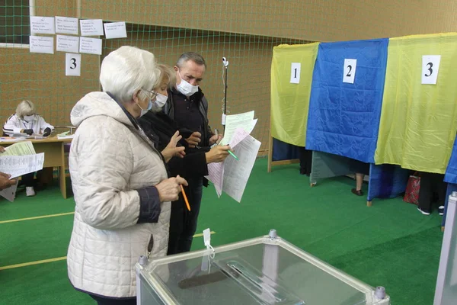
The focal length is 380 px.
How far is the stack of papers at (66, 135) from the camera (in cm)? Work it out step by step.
Edges: (56, 135), (73, 135)
Physical size ≈ 19.9 cm
Size in pixels = 73 − 56 = 17 px
Depth = focal length × physical size / size in pixels = 380 × 19.9 / 17 = 444.8 cm
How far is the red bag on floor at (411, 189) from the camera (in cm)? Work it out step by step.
Edges: (416, 175), (410, 203)
Physical size ≈ 32.4 cm
Size in pixels = √((416 − 410)² + (203 − 175)²) = 29 px
Depth = focal length × physical size / size in pixels = 380 × 32.4 / 29 = 424.6 cm
